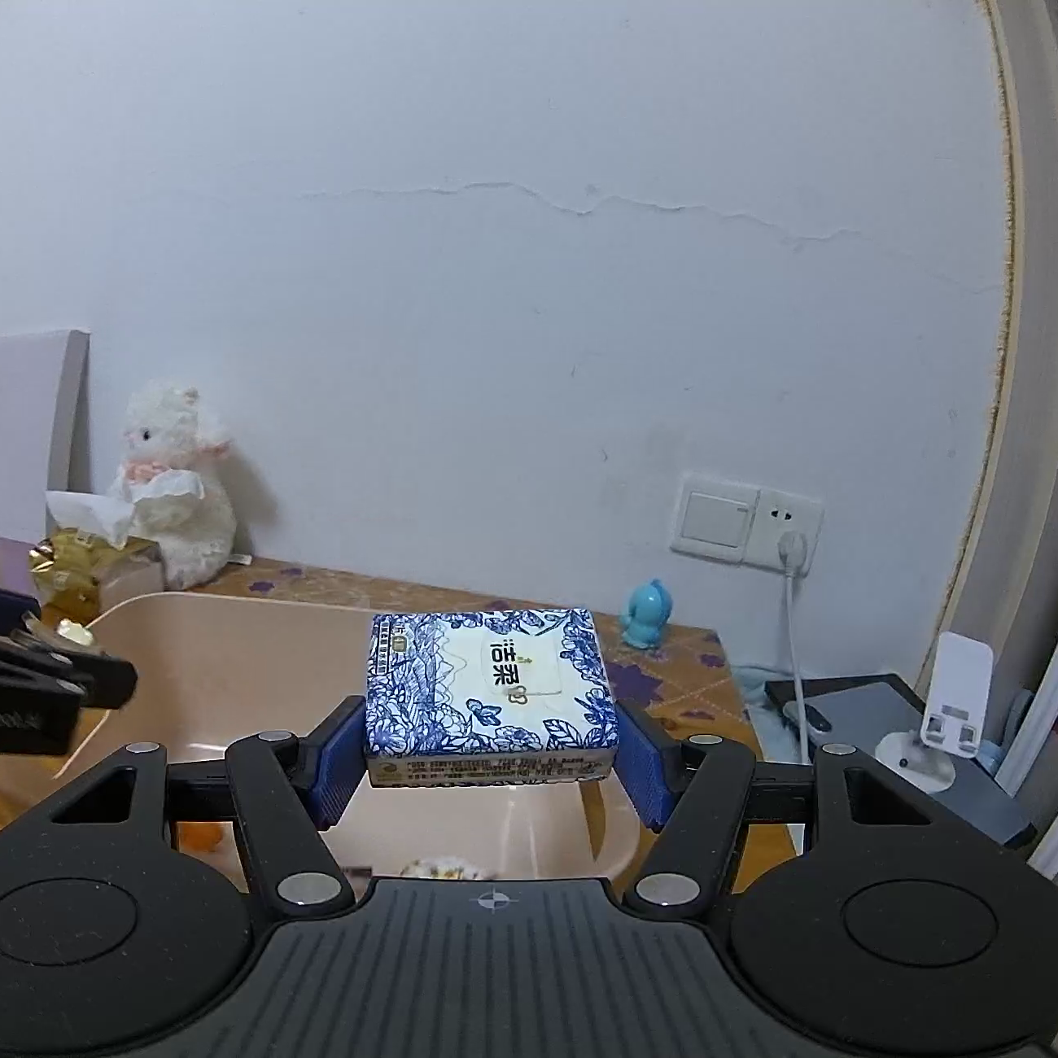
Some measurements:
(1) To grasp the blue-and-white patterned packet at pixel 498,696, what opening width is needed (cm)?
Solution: The blue-and-white patterned packet at pixel 498,696: about 5.5cm.
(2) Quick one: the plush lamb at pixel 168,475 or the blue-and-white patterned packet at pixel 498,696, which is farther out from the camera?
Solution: The plush lamb is the farther one.
